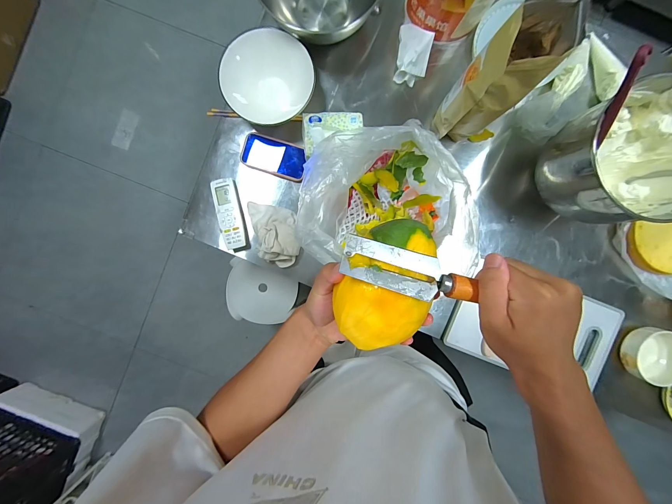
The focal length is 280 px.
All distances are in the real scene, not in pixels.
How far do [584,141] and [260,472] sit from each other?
25.77 inches

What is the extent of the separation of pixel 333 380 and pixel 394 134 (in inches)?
14.97

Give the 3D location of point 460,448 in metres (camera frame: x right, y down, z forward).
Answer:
(0.152, 0.242, 0.348)

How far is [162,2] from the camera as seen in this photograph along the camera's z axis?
1.517m

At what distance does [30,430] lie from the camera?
1346 mm

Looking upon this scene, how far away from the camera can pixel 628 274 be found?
671 mm

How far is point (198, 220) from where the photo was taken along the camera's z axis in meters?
0.659

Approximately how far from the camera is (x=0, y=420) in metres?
1.347

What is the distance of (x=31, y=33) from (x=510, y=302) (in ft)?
8.453

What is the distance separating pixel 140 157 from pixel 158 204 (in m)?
0.271

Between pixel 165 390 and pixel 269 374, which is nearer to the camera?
pixel 269 374

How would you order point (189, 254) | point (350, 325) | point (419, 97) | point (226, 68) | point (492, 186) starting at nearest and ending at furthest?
point (350, 325) → point (226, 68) → point (492, 186) → point (419, 97) → point (189, 254)

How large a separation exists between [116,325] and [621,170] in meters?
2.187

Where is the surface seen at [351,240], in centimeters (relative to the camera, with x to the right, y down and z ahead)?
(1.4, -1.0, 25.2)

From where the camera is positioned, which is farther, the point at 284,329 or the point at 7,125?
the point at 7,125

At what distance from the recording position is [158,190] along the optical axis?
157.9 cm

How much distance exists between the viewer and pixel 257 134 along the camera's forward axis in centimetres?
66.2

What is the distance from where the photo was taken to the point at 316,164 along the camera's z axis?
487 millimetres

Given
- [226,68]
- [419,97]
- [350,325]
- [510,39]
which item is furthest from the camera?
[419,97]

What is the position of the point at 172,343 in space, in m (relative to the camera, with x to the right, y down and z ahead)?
(-0.938, 0.526, 1.621)

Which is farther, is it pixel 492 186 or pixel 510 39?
pixel 492 186

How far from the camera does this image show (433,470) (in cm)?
27.7

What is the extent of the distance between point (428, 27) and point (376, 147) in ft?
1.271
